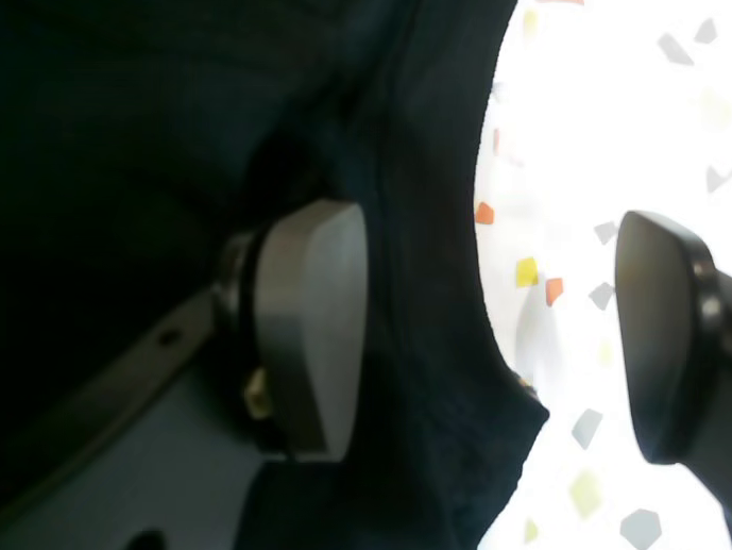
Which is nearer in depth, the point at x=442, y=386 or the point at x=69, y=20?
1. the point at x=442, y=386 2. the point at x=69, y=20
Answer:
2
What's the range from the camera to the point at x=698, y=186?
1. 8 cm 2. 2 cm 3. 4 cm 4. 16 cm
Answer:
4
Estimate depth: the point at x=730, y=247.
1. 9 cm 2. 16 cm
Answer:
2
I'm checking: the point at x=284, y=51 further than 30 cm from the camera?
1. Yes 2. No
Answer:
2
Is the point at x=149, y=92 nearer to the point the photo was taken from than the point at x=423, y=49?
1. Yes 2. No
Answer:
1
